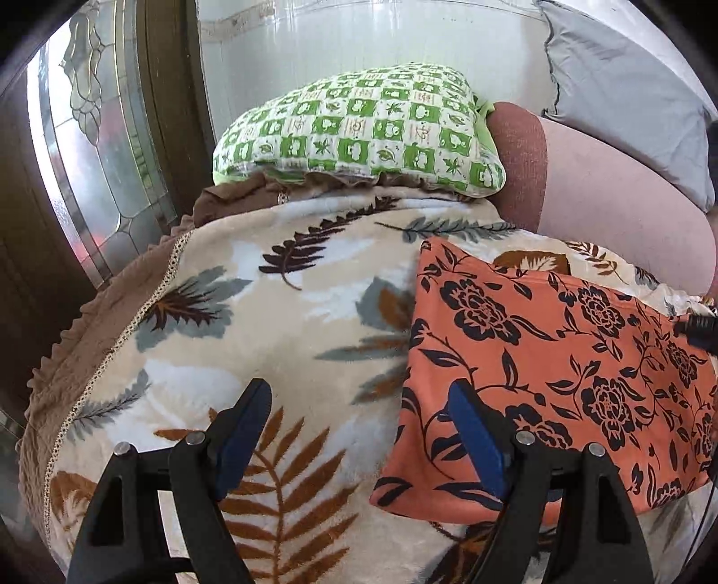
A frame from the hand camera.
[request] quick q: the point at <339, 352> farther from cam than the point at <218, 200>?
A) No
B) Yes
[reply] A
[request] Quick one: depth of the point at <187, 350>?
A) 0.792 m
B) 0.424 m
C) 0.227 m
[reply] C
[request] Which is nearer to the camera, would you say: the point at <429, 306> or the point at <359, 251>?
A) the point at <359, 251>
B) the point at <429, 306>
[reply] B
[request] The point at <385, 325> is it farther from camera than the point at <467, 328>?
A) No
B) Yes
[reply] B
[request] distance the point at <467, 328> and the point at <218, 200>
A) 0.362 m
B) 0.557 m
[reply] A
